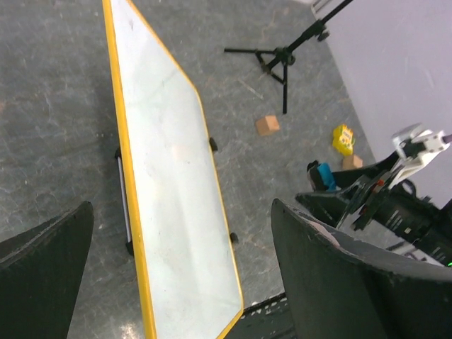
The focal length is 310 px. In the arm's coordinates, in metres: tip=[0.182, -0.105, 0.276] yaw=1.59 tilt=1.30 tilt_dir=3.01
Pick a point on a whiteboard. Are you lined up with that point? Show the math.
Whiteboard: pixel (189, 285)
Where the gripper would land if it went straight down: (131, 233)
Error right in the picture: about 0.070 m
Error up in the picture: about -0.032 m
Picture right, in the arm's axes = (cos(yaw), sin(yaw)) = (cos(1.59), sin(1.59)) = (-0.019, 1.000)
Picture up, in the arm's axes = (-sin(yaw), cos(yaw)) = (-1.000, -0.019)
Move = error right * picture right + error up * picture up = 0.070 * (-0.019, 1.000) + (-0.032) * (-1.000, -0.019) = (0.031, 0.071) m
Goal = tip + move = (0.182, -0.105) + (0.031, 0.071) = (0.213, -0.034) m
Length of the move = sqrt(0.031^2 + 0.071^2) = 0.077 m
Lined up (within 0.02 m)? 0.077 >= 0.02, so no
